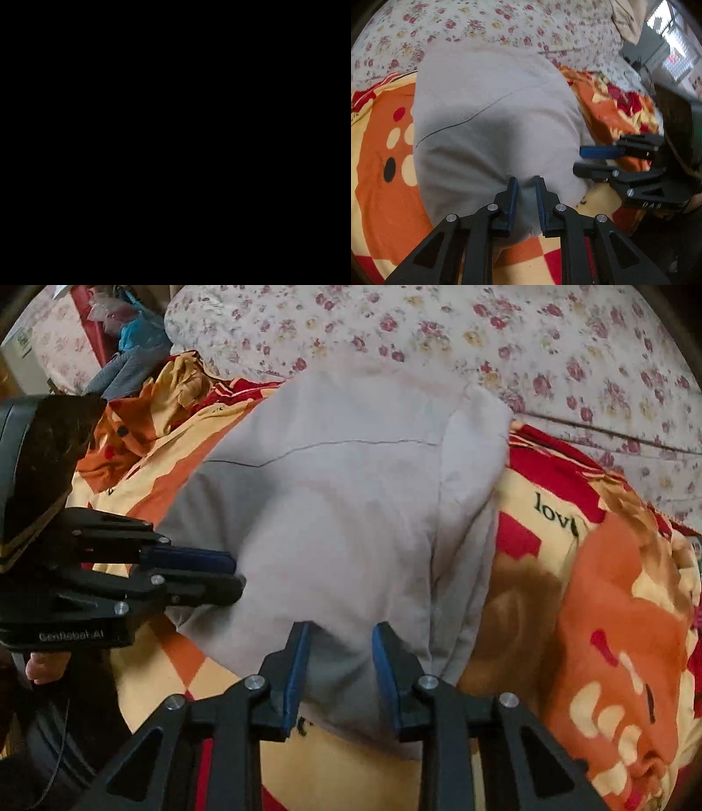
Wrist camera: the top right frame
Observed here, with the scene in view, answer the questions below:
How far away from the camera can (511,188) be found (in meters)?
0.100

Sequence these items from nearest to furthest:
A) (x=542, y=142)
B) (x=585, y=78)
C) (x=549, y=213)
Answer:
(x=549, y=213)
(x=542, y=142)
(x=585, y=78)

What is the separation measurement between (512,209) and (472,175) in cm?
4.9

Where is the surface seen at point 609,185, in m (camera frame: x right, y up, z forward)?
(0.137, -0.064, 0.187)

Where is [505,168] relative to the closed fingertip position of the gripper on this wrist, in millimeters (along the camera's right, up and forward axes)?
(-18, 16, -13)

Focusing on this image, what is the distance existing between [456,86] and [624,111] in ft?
1.584

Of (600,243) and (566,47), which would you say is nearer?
(600,243)

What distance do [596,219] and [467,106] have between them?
0.468ft

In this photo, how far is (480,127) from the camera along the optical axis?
0.120 meters

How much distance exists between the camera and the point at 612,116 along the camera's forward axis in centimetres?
29.0

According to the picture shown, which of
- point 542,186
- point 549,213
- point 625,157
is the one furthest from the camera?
point 625,157

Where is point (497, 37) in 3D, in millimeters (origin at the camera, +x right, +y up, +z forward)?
(-75, 280, 253)

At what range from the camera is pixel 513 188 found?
0.099 m

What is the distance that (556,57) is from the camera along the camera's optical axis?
1.214ft

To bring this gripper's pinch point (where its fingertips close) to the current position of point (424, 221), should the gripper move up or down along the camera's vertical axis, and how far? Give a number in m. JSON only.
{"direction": "down", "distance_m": 0.043}

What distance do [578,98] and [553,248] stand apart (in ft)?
0.903

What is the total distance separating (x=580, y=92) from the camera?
0.265m

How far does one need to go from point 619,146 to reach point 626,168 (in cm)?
13.1

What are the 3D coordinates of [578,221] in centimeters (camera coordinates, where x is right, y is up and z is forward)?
(2.9, -4.2, 6.4)

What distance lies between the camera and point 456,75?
0.416 ft

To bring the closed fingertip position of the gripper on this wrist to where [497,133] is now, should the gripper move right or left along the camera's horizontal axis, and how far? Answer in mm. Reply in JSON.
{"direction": "left", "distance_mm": 27}

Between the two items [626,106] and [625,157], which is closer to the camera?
[625,157]

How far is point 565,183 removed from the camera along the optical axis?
0.434 feet

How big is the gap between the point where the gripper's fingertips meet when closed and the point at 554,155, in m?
0.039

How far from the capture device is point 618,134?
0.256 m

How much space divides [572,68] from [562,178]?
0.467 m

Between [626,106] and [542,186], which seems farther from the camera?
[626,106]
